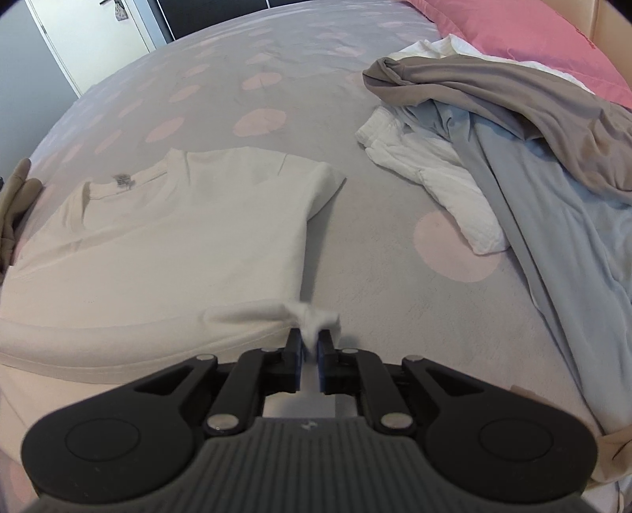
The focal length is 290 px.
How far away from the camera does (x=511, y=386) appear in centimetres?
14.3

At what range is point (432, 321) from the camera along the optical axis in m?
0.184

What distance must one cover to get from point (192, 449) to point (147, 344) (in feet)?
0.440

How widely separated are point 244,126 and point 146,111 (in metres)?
0.306

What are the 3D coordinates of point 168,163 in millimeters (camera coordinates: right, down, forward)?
(-177, -128, 327)

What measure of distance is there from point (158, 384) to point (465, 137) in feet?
0.872

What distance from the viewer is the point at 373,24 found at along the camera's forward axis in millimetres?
534

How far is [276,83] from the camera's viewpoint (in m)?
0.407

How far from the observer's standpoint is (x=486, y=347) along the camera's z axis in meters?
0.166

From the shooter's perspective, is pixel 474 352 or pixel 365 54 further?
pixel 365 54

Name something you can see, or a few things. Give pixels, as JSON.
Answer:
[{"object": "pink pillow", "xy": [513, 36]}]

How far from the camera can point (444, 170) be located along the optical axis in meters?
0.222

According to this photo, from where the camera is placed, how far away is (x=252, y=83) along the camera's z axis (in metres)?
0.422

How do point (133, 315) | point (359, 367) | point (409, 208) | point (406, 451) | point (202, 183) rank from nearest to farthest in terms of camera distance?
point (406, 451) < point (359, 367) < point (133, 315) < point (409, 208) < point (202, 183)

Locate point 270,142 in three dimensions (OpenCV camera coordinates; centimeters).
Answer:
(-4.4, -14.0, 31.7)

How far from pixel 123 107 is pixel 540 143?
0.804 meters

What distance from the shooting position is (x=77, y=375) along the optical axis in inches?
6.73

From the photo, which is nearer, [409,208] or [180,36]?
[409,208]
